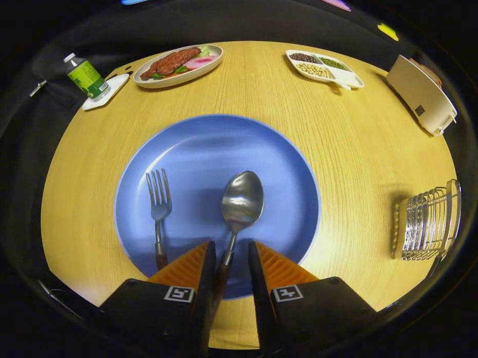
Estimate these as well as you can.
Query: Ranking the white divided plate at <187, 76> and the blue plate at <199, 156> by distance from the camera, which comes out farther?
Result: the white divided plate
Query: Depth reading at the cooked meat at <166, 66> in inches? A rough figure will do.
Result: 10 in
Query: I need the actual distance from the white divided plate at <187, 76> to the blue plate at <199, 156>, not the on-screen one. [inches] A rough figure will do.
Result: 8 in
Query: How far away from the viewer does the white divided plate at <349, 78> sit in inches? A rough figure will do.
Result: 9 in
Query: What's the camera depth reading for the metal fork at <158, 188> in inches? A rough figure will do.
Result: 7 in
